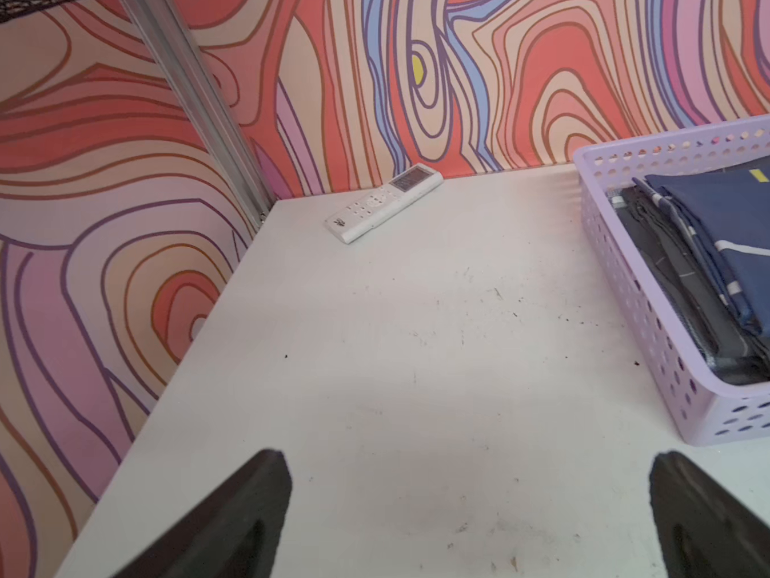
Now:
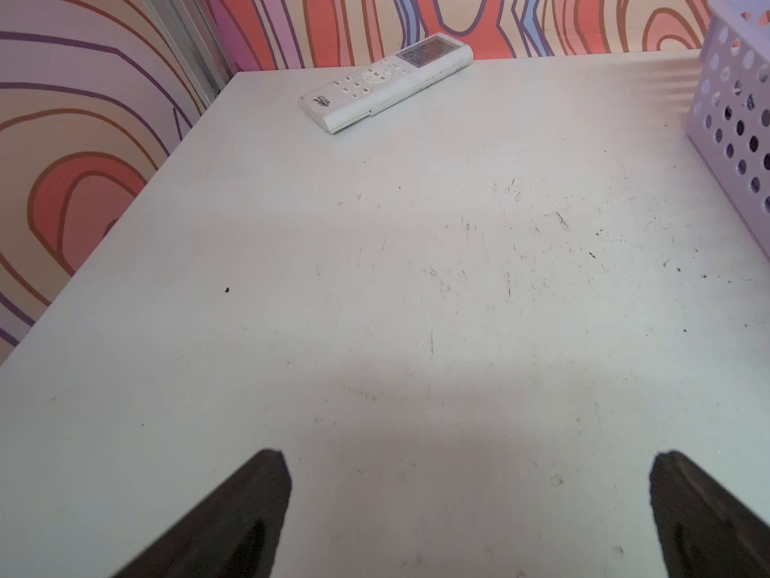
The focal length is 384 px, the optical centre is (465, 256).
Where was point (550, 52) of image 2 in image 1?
[500, 168]
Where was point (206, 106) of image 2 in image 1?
[256, 229]
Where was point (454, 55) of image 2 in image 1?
[429, 180]
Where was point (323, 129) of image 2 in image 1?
[341, 241]
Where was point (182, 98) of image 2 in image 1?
[239, 225]
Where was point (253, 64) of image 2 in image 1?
[287, 193]
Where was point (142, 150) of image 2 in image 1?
[214, 265]
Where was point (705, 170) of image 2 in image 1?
[592, 251]
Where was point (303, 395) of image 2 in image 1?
[339, 415]
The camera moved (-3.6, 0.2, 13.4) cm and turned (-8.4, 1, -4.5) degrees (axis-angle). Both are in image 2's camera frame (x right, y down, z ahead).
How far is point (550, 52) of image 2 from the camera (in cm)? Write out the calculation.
Same point in image 1: (500, 168)
Lens distortion: small, but non-square pixels can throw off triangulation
Depth ≈ 40.5 cm
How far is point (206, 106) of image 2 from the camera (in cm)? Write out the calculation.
Same point in image 1: (256, 229)
Lens distortion: small, but non-square pixels can throw off triangulation
Depth ≈ 42.1 cm
